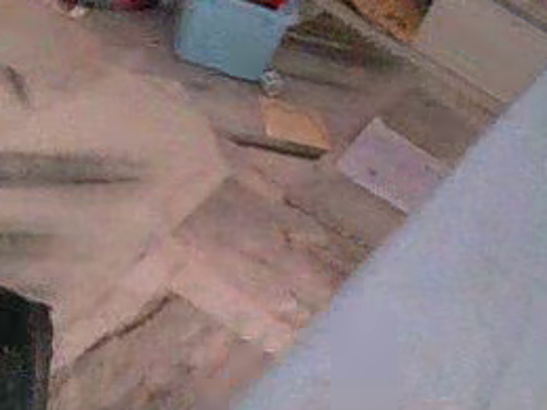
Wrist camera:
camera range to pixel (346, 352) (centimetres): 14.5
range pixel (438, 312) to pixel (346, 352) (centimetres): 2.9
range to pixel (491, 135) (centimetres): 25.3
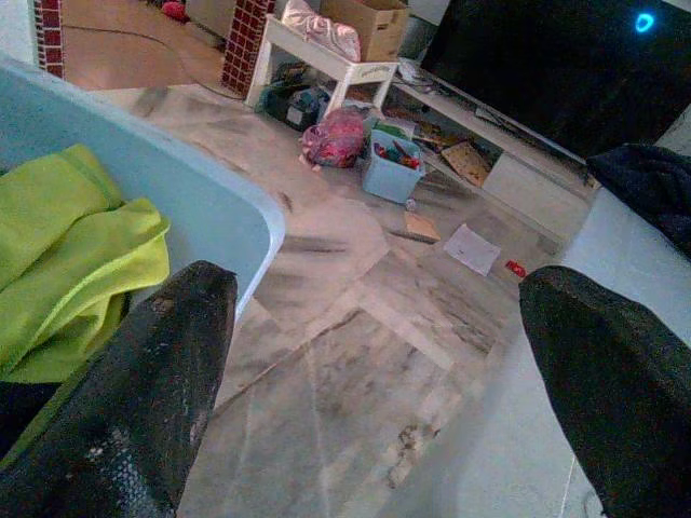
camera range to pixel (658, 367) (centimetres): 6.4
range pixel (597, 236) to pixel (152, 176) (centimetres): 36.0
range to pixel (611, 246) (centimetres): 29.9
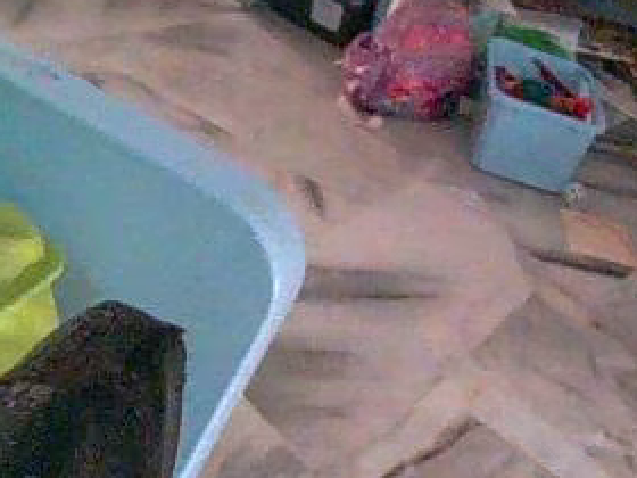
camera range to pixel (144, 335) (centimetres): 9.2
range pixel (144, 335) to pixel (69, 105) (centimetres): 31.3
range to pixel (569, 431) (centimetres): 126.2
